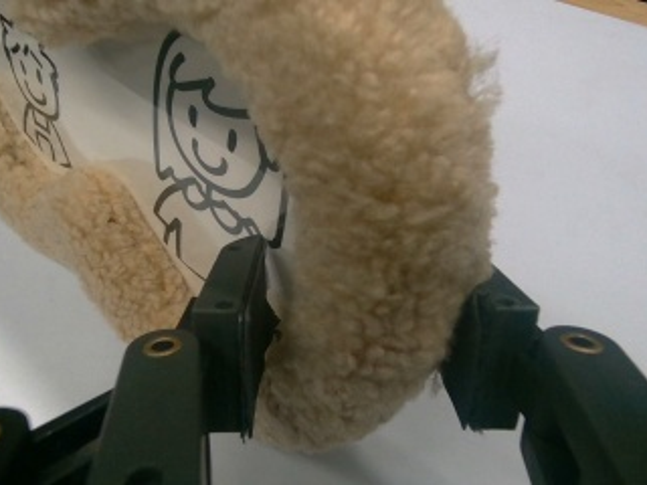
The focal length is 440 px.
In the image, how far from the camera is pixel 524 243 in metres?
0.180

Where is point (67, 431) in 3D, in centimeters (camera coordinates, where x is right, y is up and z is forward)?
(-3.6, -2.7, 6.0)

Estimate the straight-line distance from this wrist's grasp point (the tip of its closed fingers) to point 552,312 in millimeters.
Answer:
94

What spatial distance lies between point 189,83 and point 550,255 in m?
0.153

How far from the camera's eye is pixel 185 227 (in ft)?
0.353

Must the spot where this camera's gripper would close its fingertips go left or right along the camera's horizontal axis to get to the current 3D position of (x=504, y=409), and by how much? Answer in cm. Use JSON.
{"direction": "right", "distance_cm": 2.7}

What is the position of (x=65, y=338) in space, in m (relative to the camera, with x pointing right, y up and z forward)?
(-0.086, -0.032, 0.141)

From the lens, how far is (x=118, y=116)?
0.336ft

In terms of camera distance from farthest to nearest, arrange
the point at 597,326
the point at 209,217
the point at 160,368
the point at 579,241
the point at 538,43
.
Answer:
1. the point at 538,43
2. the point at 579,241
3. the point at 597,326
4. the point at 209,217
5. the point at 160,368

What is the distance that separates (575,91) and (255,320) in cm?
25.2

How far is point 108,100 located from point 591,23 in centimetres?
33.0

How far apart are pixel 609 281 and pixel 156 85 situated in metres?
0.172

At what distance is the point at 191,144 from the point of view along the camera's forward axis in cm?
9.0

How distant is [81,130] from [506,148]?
184 millimetres

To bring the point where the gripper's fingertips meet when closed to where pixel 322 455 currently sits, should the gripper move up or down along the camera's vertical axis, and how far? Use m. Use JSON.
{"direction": "down", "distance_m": 0.053}

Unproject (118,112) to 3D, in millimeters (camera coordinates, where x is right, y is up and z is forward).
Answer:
(-49, 31, 102)

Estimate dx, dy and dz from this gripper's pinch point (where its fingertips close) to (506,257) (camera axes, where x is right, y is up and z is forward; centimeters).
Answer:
(6.7, 0.3, 6.2)

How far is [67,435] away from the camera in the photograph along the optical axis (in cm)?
6.0

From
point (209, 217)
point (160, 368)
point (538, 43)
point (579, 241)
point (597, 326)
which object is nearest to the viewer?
point (160, 368)

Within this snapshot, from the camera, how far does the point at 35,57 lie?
0.398ft

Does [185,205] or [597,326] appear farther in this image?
[597,326]

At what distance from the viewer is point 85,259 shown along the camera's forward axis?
12.5cm

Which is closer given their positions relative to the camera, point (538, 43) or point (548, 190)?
point (548, 190)

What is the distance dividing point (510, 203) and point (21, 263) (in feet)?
0.649

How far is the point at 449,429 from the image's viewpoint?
13.2 cm

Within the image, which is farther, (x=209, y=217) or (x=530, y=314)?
(x=209, y=217)

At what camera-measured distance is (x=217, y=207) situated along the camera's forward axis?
0.096 m
